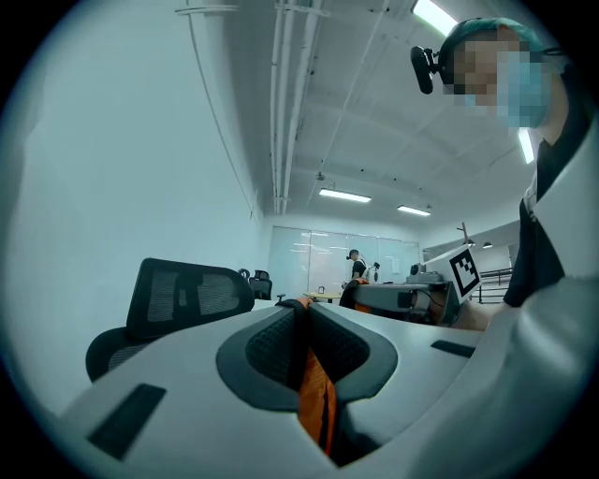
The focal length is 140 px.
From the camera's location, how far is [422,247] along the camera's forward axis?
451.3 centimetres

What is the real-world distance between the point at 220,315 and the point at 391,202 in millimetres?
5411

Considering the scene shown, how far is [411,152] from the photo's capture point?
2.566 metres

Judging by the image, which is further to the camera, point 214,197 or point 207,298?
point 214,197

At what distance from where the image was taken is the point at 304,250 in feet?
12.662

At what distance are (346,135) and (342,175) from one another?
1102 millimetres

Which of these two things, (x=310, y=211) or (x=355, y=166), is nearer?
(x=355, y=166)

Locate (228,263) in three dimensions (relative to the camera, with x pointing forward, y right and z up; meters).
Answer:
(1.613, -0.881, -0.325)

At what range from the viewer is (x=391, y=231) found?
14.758 ft

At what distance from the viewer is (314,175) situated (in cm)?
350.0

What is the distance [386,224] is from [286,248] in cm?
350.6

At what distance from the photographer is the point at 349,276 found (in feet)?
12.677

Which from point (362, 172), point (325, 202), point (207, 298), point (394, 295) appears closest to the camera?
point (394, 295)

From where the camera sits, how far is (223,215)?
1.348 m

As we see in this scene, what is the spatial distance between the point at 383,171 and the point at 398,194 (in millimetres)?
1123

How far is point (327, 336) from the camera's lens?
3.02 inches

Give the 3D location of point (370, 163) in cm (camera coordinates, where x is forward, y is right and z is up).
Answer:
(316.1, 176.0, 187.7)
